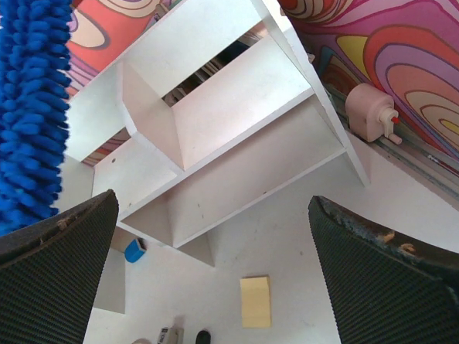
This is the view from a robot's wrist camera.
Tell me whether the long blue fluffy microfiber duster is left or right of the end effector.
left
The distance from the gripper fingertips to the small yellow paper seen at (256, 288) is what? Give it in cm. Leave out the unit.
41.6
If we only count the gripper's forward direction, how far is the long blue fluffy microfiber duster from the fingertips? Give it in cm. Leave out the unit.
5.8
